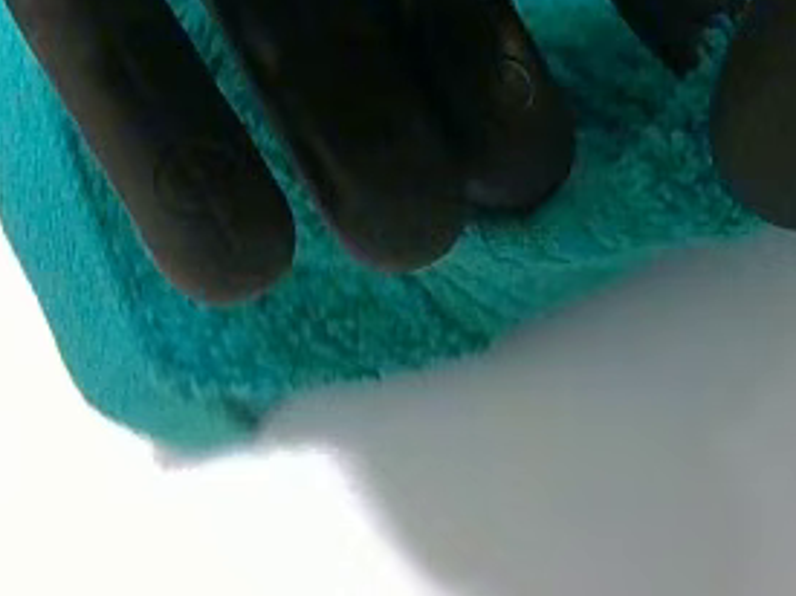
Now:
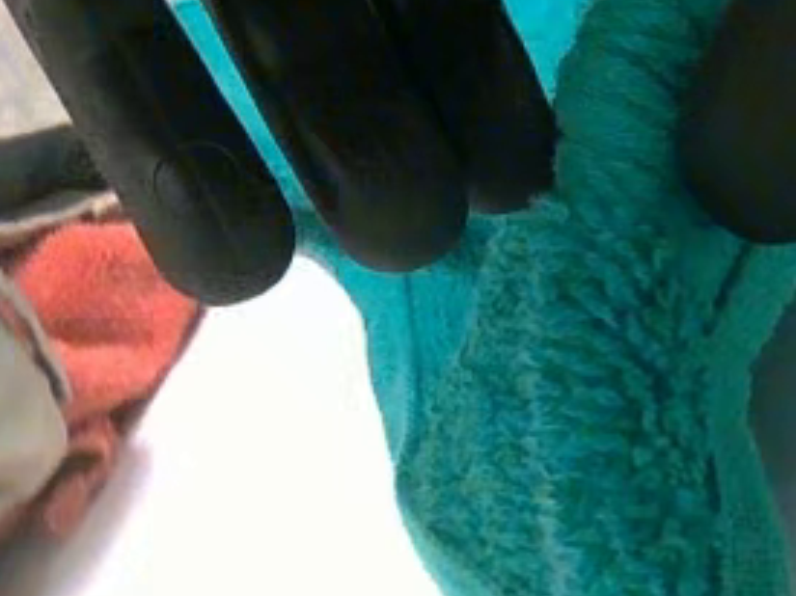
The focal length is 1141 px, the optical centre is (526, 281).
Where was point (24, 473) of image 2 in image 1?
out of view
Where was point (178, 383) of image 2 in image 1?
out of view
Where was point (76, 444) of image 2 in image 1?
out of view
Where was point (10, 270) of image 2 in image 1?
out of view
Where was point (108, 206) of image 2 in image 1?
out of view
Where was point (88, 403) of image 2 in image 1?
out of view
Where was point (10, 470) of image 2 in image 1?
out of view
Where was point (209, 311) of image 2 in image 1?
out of view
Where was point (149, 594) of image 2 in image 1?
out of view
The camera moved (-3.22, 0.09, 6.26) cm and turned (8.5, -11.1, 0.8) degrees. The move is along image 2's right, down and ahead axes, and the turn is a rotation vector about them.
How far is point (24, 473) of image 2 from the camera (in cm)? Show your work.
Match in image 1: out of view, so can't triangulate
Depth by eye ≈ 24.8 cm
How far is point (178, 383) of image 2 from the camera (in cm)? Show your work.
Match in image 1: out of view, so can't triangulate
Depth by eye ≈ 30.1 cm
